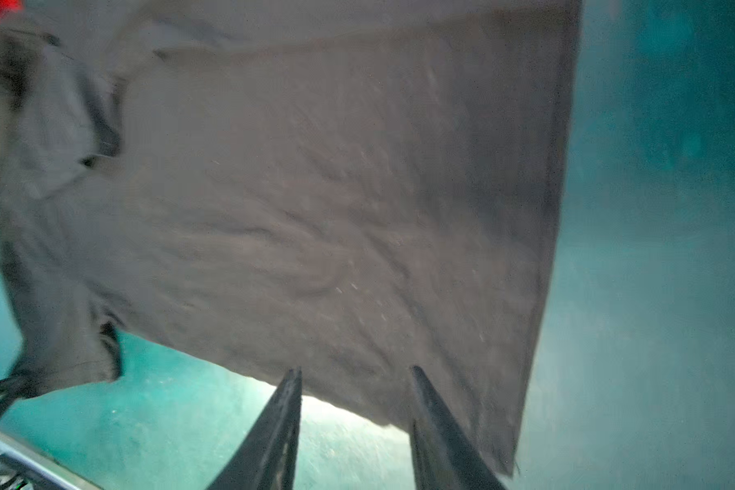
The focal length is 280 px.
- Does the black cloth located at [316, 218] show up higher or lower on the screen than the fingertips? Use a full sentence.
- In the picture, the black cloth located at [316, 218] appears higher than the fingertips.
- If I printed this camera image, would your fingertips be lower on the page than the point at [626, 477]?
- No.
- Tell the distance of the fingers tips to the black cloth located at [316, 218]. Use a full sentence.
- The black cloth located at [316, 218] lies roughly 5.1 inches from the fingertips.
